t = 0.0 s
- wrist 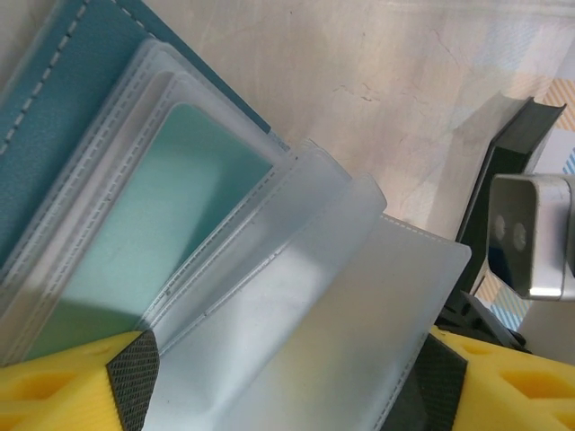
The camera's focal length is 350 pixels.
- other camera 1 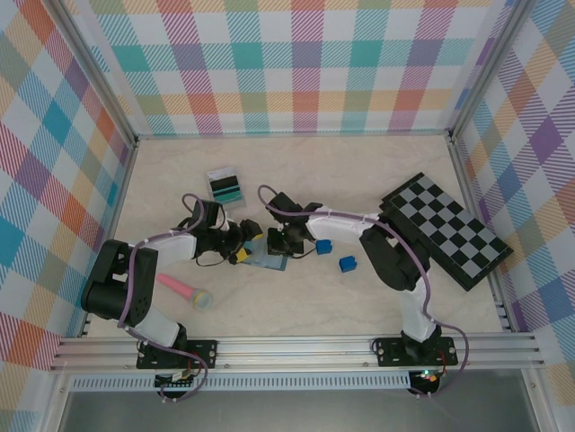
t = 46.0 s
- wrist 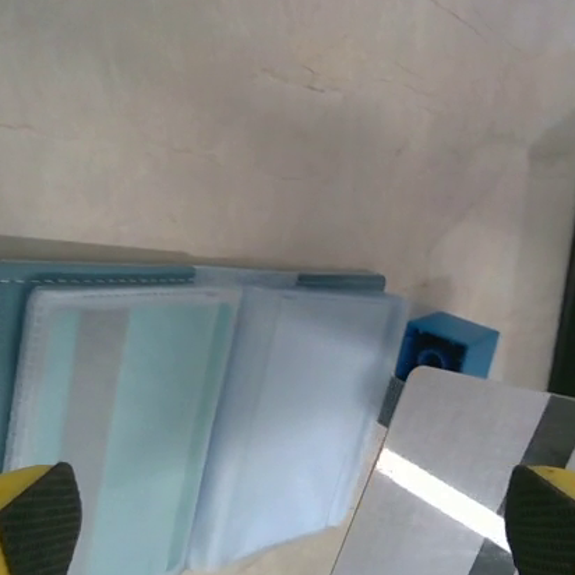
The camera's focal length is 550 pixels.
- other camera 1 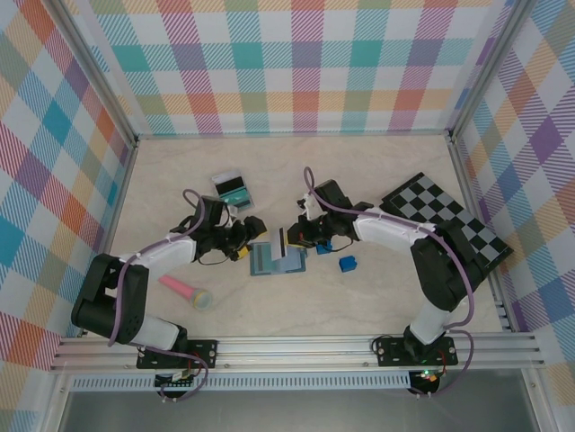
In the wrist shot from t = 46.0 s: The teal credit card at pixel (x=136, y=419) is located 0.06 m from the end effector's fingertips.
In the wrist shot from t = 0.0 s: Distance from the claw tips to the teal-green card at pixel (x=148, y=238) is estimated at 0.05 m.
